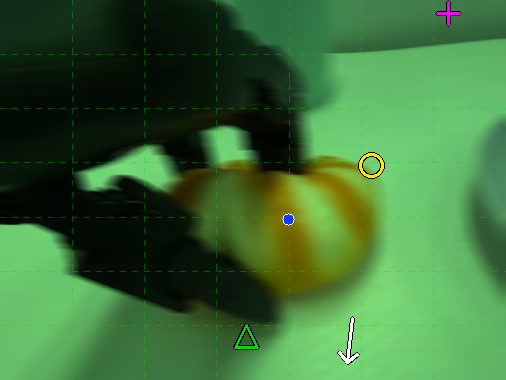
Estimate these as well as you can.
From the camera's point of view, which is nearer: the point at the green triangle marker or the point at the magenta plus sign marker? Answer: The point at the green triangle marker
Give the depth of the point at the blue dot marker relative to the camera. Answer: 116 mm
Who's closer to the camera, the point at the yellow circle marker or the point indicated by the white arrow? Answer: The point indicated by the white arrow
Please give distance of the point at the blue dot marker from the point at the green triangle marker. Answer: 53 mm
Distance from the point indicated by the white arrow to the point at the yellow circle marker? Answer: 122 mm
